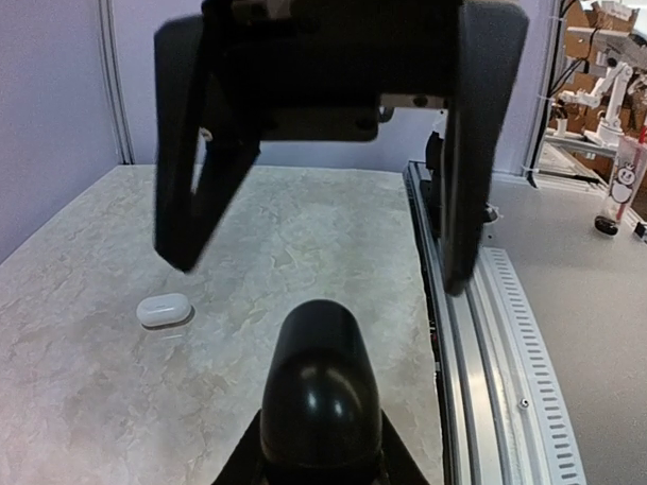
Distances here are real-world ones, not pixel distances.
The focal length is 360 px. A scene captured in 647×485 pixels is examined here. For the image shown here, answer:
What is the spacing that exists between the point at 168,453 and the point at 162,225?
27.3 cm

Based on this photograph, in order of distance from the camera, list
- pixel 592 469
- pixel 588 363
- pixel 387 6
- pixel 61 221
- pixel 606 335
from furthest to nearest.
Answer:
pixel 61 221
pixel 606 335
pixel 588 363
pixel 592 469
pixel 387 6

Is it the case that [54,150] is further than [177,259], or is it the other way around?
[54,150]

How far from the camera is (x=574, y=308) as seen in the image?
0.41 meters

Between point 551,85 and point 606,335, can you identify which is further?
point 551,85

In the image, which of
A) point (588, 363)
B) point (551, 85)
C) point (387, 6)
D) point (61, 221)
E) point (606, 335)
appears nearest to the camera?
point (387, 6)

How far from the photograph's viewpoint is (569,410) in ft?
0.94

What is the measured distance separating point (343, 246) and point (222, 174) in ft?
1.34

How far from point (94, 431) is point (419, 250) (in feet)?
1.56

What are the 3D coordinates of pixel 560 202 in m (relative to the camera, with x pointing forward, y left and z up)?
(0.671, -0.516, 0.086)

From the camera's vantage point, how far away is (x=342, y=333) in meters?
0.09

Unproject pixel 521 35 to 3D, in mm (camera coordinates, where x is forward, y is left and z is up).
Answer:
(75, -52, 54)

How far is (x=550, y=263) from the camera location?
49.2cm

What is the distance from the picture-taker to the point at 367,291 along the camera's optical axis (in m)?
0.45

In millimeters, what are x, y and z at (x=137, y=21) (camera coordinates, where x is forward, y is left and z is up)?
(671, 441, 524)

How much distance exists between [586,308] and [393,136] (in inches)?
21.10

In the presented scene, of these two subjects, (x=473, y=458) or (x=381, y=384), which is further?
(x=381, y=384)

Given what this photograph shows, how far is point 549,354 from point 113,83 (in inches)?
40.76

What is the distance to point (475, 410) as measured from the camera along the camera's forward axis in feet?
1.00

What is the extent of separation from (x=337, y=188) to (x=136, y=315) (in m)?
0.43

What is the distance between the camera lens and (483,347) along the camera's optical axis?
14.47 inches

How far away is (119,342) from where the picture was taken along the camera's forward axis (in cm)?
36.3

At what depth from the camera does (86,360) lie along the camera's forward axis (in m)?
0.34
